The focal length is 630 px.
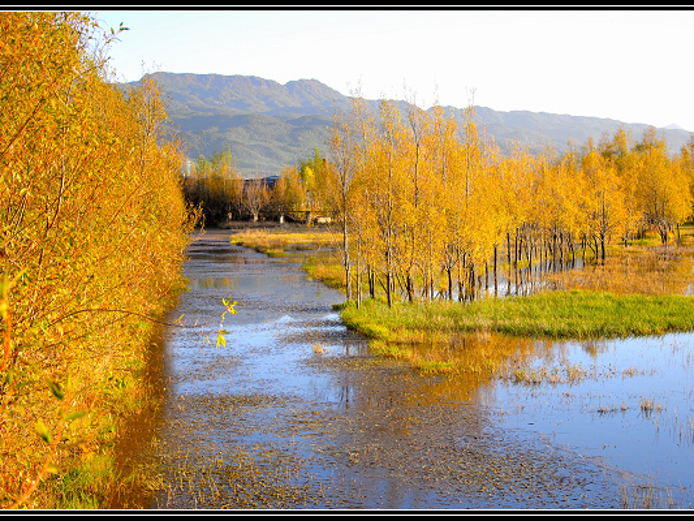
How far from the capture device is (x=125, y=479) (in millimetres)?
11502

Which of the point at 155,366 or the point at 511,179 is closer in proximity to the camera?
the point at 155,366

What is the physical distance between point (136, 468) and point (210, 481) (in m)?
1.66

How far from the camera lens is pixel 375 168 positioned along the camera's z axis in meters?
31.1

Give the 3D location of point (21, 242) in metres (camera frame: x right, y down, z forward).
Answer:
(-4.06, -0.22, 7.92)

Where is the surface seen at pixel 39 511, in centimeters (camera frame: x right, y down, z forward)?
(-245, 200, 506)

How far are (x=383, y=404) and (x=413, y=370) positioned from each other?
370 centimetres

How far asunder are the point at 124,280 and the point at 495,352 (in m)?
14.3

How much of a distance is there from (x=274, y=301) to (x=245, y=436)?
21580mm

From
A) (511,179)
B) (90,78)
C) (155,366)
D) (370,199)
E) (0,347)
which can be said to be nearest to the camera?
(0,347)

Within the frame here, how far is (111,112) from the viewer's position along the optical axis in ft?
66.6

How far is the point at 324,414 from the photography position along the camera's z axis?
52.0 feet

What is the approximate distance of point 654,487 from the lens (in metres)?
11.4

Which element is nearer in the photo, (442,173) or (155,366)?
(155,366)

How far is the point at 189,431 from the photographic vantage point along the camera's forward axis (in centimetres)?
1454

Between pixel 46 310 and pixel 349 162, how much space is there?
23.1 metres

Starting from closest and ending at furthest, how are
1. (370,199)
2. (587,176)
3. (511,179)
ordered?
(370,199), (511,179), (587,176)

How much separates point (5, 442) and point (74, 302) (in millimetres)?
1917

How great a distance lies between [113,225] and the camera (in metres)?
11.6

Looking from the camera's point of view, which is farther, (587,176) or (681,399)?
(587,176)

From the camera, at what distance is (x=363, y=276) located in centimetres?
4093

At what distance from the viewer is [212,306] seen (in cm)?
3333

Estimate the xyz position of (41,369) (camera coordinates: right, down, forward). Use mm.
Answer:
(-4042, 1437, 8385)
